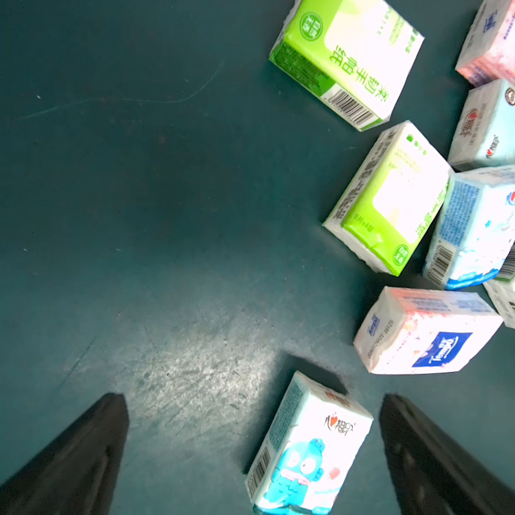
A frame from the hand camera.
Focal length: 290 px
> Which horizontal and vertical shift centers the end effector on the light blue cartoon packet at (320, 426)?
Shift it 0.038 m to the right and 0.074 m down.
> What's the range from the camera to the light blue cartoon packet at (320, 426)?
That's 0.169 m.
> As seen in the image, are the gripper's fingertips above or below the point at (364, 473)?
The gripper's fingertips appear above the point at (364, 473) in the image.
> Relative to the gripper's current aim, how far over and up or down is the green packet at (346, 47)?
Move 0.048 m to the right and 0.109 m up to align with the green packet at (346, 47).
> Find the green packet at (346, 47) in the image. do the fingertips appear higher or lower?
In the image, the fingertips appear lower than the green packet at (346, 47).
